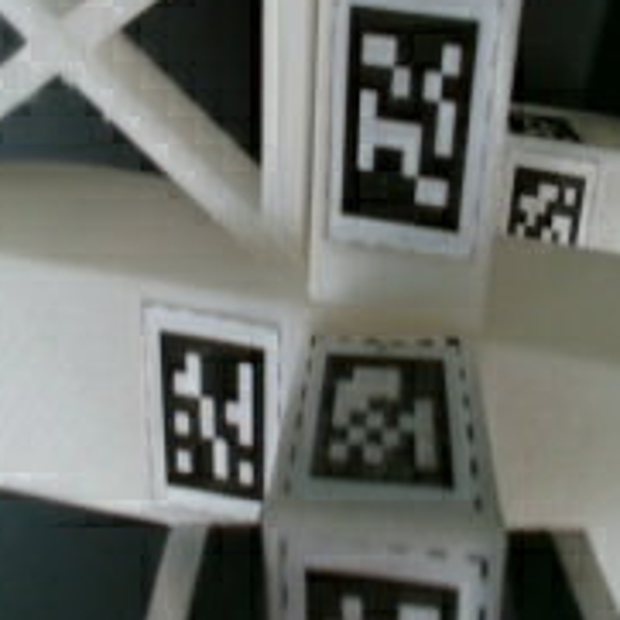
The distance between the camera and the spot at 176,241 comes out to 10.4 centimeters.
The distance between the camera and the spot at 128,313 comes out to 9.9 centimeters.
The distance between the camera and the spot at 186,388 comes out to 10.1 centimeters.
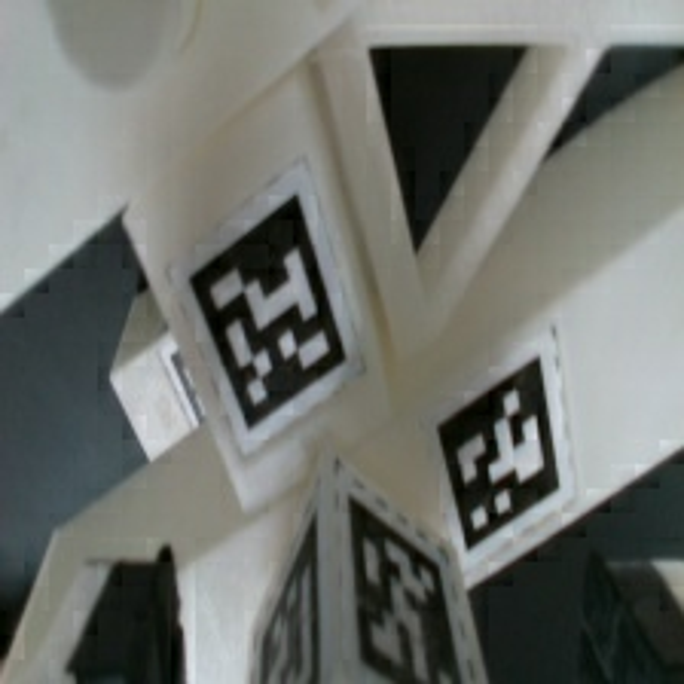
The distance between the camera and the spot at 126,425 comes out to 20.7 centimeters.
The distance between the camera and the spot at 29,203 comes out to 7.3 centimeters.
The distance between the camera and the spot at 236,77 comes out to 7.1 centimeters.
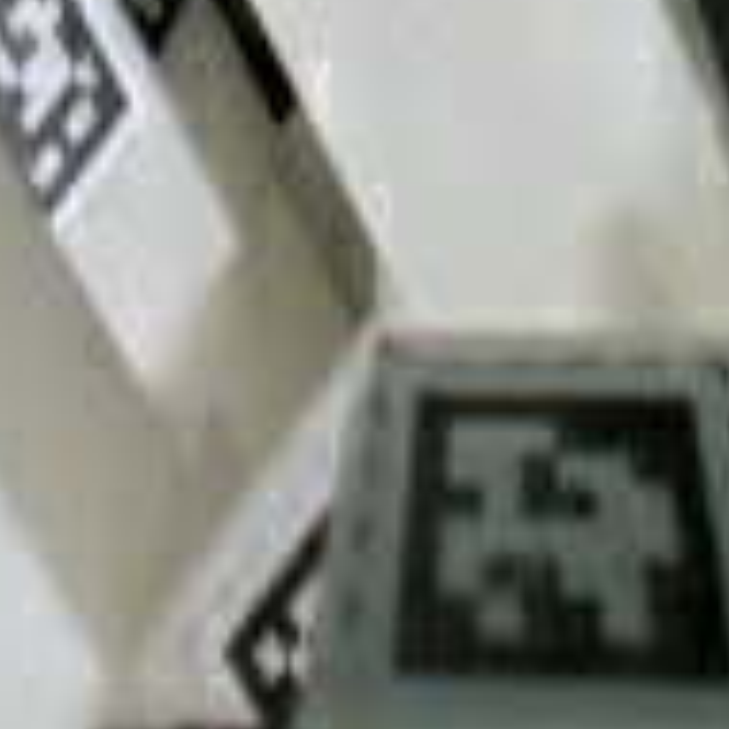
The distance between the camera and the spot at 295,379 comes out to 19.3 centimeters.
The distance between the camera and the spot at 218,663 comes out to 13.1 centimeters.
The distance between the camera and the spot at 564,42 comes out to 11.1 centimeters.
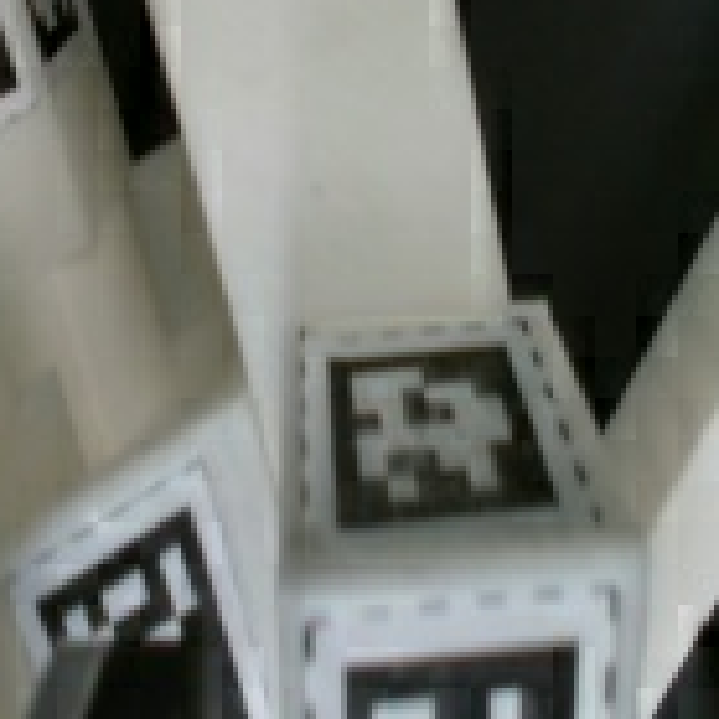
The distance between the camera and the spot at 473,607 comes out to 6.6 centimeters.
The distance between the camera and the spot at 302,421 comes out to 7.9 centimeters.
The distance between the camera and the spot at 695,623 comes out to 18.9 centimeters.
